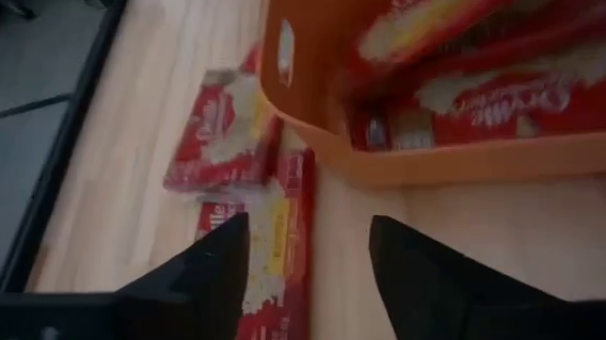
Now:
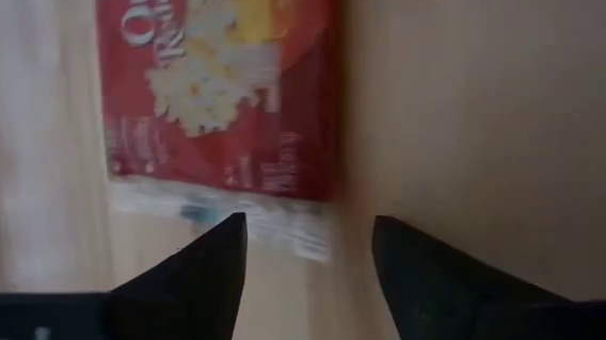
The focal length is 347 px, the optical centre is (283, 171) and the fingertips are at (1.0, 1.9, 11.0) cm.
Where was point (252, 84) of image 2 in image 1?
[271, 293]
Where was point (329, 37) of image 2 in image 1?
[305, 278]
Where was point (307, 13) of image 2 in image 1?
[300, 268]
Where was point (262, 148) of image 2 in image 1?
[273, 323]
